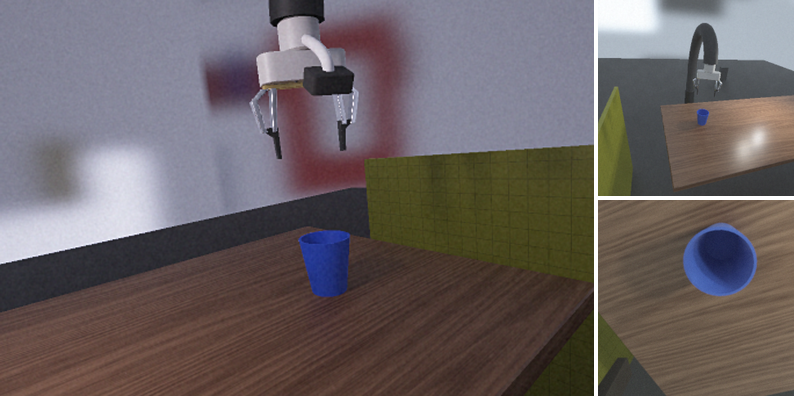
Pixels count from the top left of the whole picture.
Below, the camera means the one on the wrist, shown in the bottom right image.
(1) How far apart, point to point, are pixel (644, 230) and the cup at (720, 260)? Roughly is fine.
Solution: 112 millimetres
(2) Pixel (682, 217) is how far from the camera? Roughly is fine.
Solution: 270 millimetres
(3) Can you tell how far the cup at (720, 260) is from the camera? Roughly is fine.
Solution: 288 millimetres
(4) Does pixel (644, 239) sit beyond the 100 millimetres mark from the camera? (yes/no)
Solution: Yes
(5) Pixel (663, 267) or pixel (726, 218), farther from camera?
Solution: Pixel (663, 267)
(6) Please compare pixel (712, 373) and pixel (644, 230) and say which is nearer to the camera.
Solution: Pixel (644, 230)
(7) Estimate, in the real 3D scene, the distance from pixel (726, 218) to pixel (682, 217). Roughly is fine.
Solution: 58 millimetres
